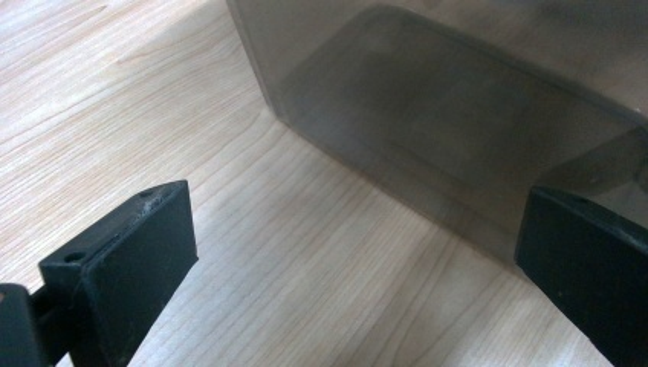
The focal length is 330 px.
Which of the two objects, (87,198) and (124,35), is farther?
(124,35)

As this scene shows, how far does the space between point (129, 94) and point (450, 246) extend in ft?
0.632

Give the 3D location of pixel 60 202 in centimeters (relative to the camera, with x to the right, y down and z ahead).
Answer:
(-12.8, 0.9, 15.9)

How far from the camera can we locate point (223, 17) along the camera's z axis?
223mm

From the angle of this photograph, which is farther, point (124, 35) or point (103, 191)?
point (124, 35)

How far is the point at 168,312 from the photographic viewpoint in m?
0.135

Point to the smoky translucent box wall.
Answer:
(459, 129)

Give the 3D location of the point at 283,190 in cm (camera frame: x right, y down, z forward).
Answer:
(-2.0, 0.3, 16.1)

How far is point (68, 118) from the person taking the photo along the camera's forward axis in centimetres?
18.4

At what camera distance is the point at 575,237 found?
0.231 feet

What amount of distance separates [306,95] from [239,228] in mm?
67

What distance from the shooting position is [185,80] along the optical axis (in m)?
0.196

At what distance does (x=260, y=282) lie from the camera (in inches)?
5.54

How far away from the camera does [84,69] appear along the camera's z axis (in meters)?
0.202

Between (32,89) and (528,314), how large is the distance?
28.4cm

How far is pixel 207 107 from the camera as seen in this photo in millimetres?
186

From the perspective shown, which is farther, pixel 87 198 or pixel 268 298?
pixel 87 198

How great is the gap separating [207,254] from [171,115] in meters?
0.085
